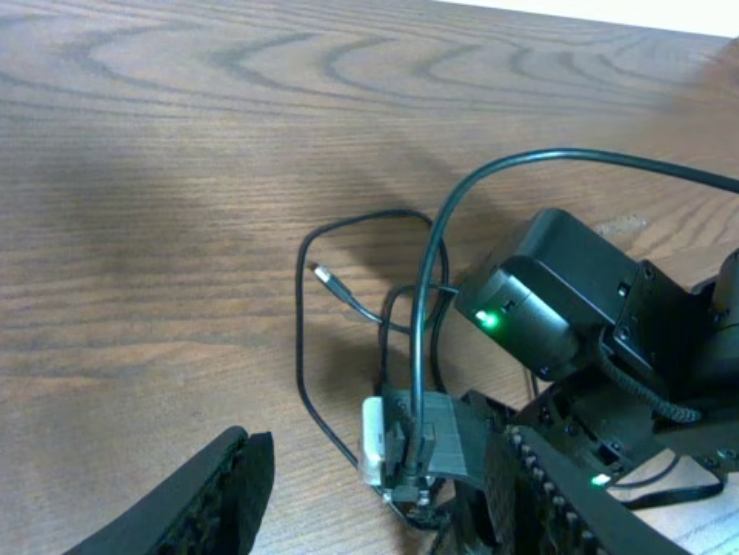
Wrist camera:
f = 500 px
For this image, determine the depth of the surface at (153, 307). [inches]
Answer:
13.1 in
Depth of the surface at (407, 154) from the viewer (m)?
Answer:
0.465 m
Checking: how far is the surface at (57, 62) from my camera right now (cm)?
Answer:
37.2 cm
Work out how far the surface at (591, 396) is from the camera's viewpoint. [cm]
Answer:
23.4 cm
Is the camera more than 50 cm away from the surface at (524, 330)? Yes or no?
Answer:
no
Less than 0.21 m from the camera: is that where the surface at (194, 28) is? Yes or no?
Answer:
no
